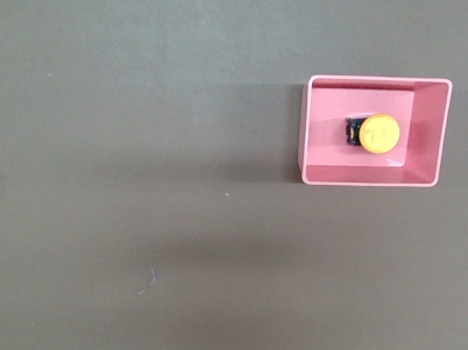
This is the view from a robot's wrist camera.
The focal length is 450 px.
To push the yellow button at column 380, row 130 aside, should the gripper travel along the right or left part of the frame?
Options: left | right
Answer:
right
If the arm reached for the image centre instead of the pink box at column 416, row 101, which way would it need to shift to reach the pink box at column 416, row 101, right or left?
Options: left | right
Answer:
right
